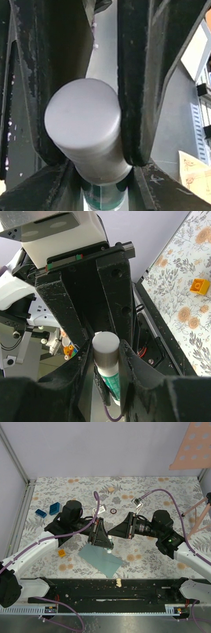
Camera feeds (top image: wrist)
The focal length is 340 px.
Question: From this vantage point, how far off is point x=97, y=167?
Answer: 92 millimeters

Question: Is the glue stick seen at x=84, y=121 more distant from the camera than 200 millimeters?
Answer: no

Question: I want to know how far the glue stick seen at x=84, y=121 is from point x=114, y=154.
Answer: 14 millimeters

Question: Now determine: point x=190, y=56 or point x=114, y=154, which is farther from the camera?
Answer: point x=190, y=56

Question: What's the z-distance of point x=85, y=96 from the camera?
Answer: 83 millimeters

